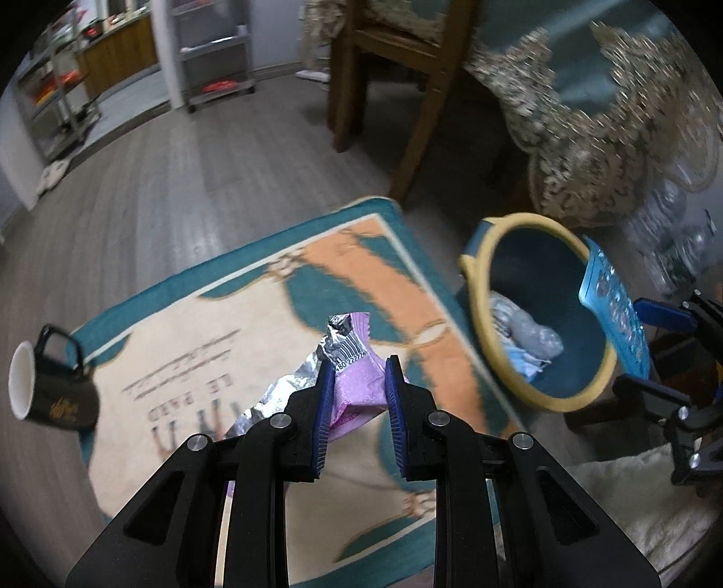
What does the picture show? A black gripper holds a crumpled pink and silver wrapper over a patterned mat, with a mug and a trash bin nearby.
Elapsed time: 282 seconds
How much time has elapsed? 282 seconds
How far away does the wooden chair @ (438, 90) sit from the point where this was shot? 14.9 inches
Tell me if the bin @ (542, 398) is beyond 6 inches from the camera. Yes
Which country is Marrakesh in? Marrakesh is in Morocco.
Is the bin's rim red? No, it's yellow
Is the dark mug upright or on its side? On its side
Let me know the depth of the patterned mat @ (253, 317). 10.9 inches
